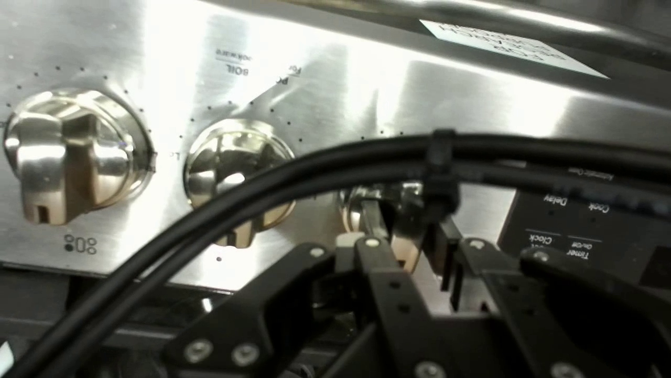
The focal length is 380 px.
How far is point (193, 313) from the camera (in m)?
0.19
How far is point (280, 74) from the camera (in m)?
0.17
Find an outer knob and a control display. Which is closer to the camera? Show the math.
Outer knob: pixel (73, 153), depth: about 14.3 cm
Control display: pixel (571, 231), depth: about 20.6 cm
Comparison: 14.3 < 20.6
Answer: outer knob
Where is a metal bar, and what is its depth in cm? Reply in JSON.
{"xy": [524, 16], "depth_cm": 26.6}
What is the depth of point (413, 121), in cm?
17.8
